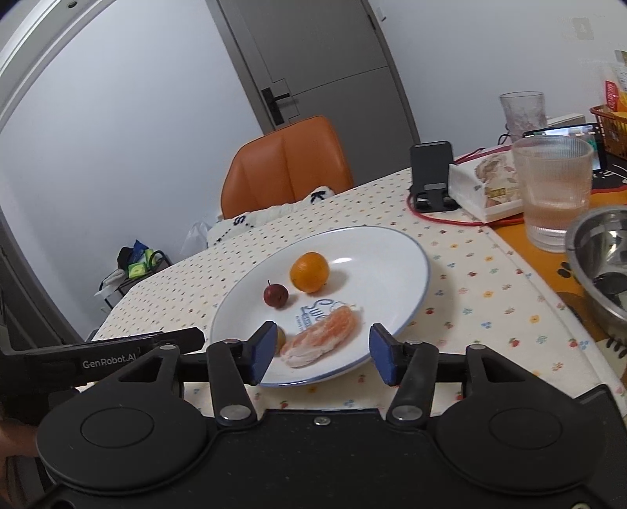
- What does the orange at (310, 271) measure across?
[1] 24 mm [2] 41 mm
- [2] 41 mm
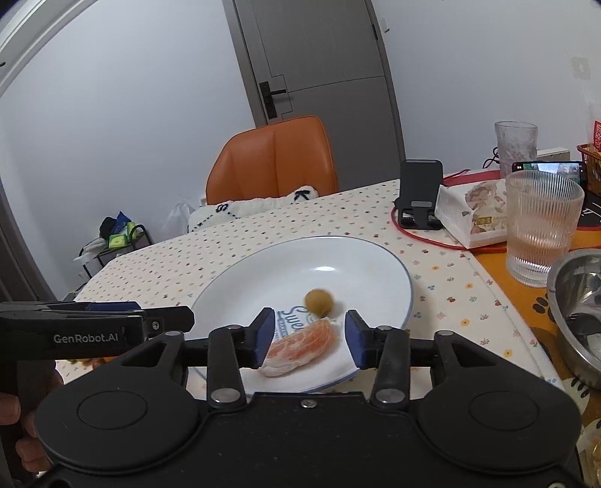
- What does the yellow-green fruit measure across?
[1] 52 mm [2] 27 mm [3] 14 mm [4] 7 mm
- [2] 27 mm
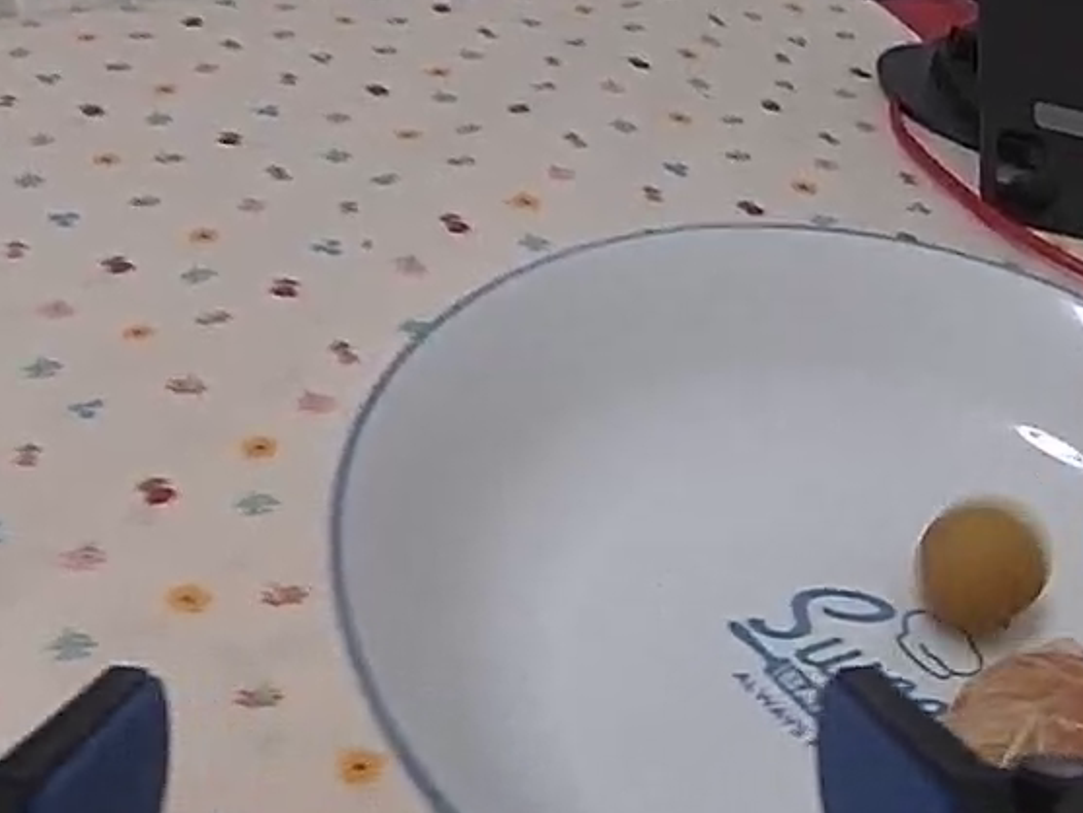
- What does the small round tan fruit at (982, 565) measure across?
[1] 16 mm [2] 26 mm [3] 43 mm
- [2] 26 mm
